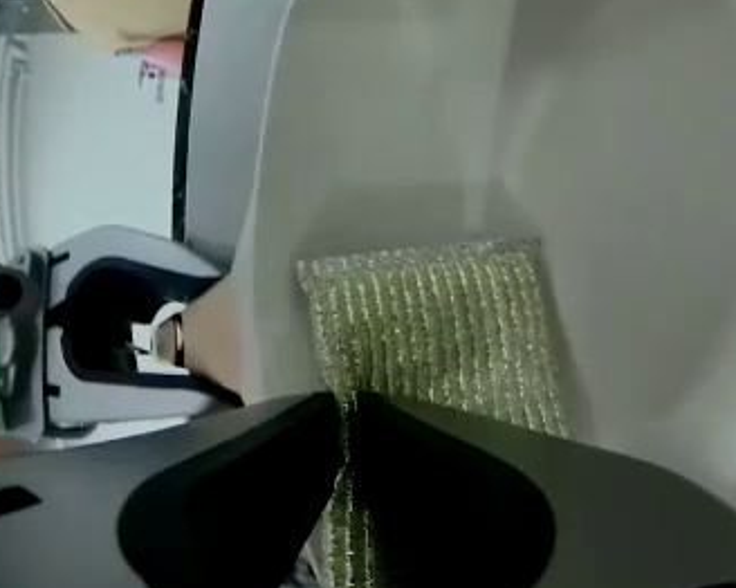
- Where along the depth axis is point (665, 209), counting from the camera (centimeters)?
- roughly 10.0 cm
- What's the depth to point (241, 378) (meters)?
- roughly 0.137 m
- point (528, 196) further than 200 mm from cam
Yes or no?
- no
